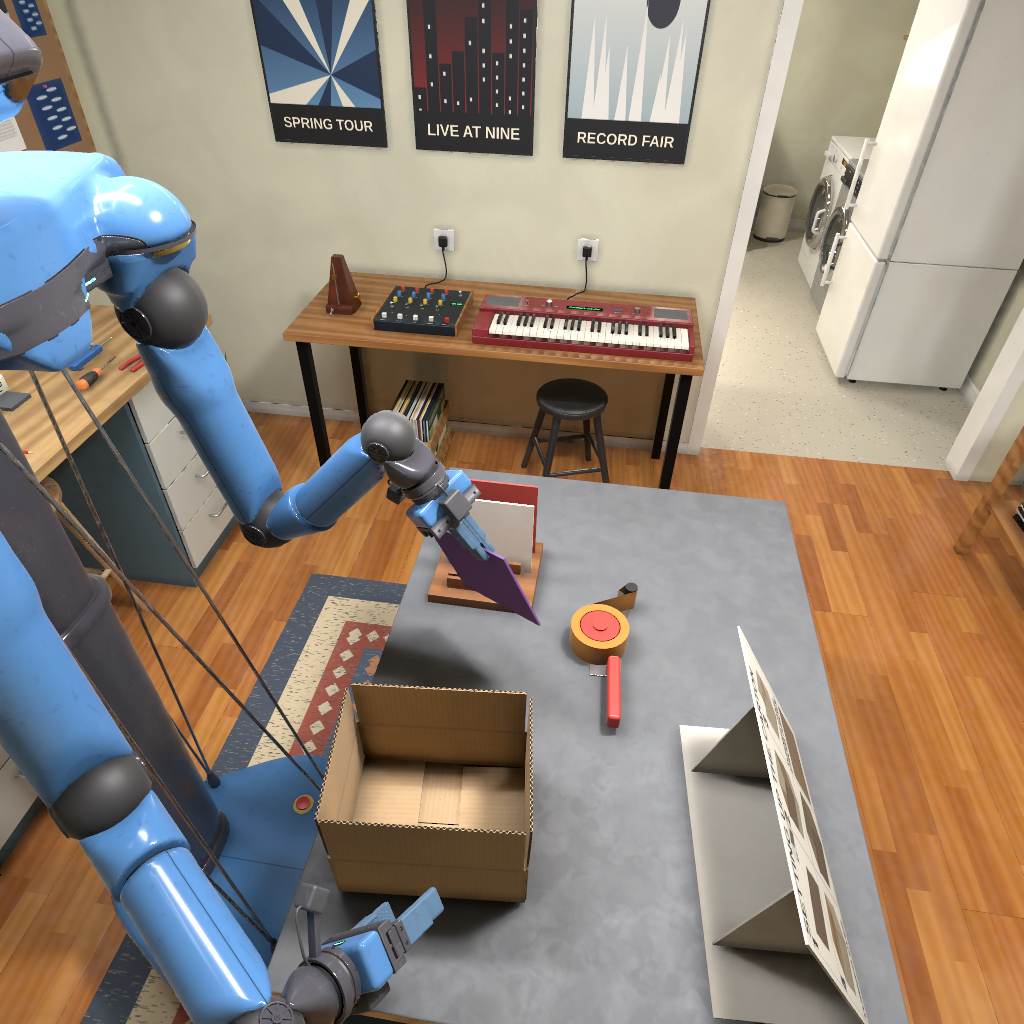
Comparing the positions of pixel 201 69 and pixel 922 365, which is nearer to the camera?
pixel 201 69

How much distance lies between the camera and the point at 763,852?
3.398 feet

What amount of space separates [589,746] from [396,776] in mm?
319

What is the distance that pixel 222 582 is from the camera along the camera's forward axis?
261.9 cm

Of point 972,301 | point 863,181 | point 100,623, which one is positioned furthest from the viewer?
point 863,181

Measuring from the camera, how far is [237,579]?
8.635 ft

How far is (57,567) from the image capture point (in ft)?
3.325

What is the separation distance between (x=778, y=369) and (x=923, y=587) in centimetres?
169.2

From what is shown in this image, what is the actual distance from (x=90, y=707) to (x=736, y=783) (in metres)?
0.917

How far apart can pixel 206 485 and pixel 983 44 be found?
351.1 centimetres

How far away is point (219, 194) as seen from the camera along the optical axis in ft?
9.346

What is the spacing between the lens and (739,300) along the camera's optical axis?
4.670 m

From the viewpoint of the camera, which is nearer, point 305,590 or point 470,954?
point 470,954

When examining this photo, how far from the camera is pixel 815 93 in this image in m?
5.125

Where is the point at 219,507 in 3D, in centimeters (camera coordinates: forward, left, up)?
(266.6, 111.4, 1.7)

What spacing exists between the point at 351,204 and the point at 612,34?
114.3cm

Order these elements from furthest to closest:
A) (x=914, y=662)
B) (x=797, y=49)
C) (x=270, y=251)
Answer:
1. (x=797, y=49)
2. (x=270, y=251)
3. (x=914, y=662)

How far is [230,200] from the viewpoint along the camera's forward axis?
2858 mm

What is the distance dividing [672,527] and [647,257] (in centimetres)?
156.9

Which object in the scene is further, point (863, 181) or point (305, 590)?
point (863, 181)

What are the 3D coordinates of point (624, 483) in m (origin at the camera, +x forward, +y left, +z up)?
(3.122, -0.502, 0.127)

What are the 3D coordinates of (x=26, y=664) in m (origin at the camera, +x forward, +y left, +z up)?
(0.676, 0.469, -0.147)

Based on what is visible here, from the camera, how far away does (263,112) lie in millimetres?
2625
